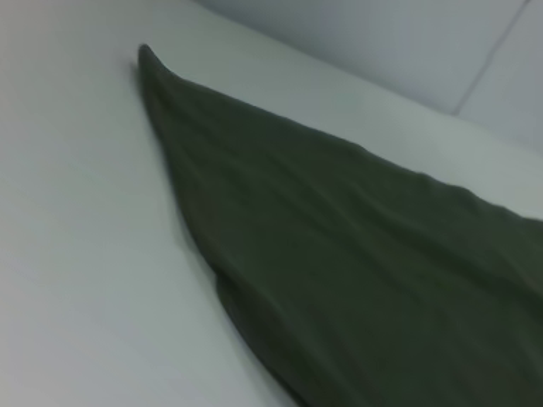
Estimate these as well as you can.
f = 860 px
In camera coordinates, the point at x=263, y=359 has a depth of 34.5 cm.
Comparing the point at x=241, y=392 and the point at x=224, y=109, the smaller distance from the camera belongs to the point at x=241, y=392.
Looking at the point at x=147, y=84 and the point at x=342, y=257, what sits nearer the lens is the point at x=342, y=257.
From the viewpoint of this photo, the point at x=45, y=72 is 52.4 cm away.
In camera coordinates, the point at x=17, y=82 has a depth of 48.8 cm.
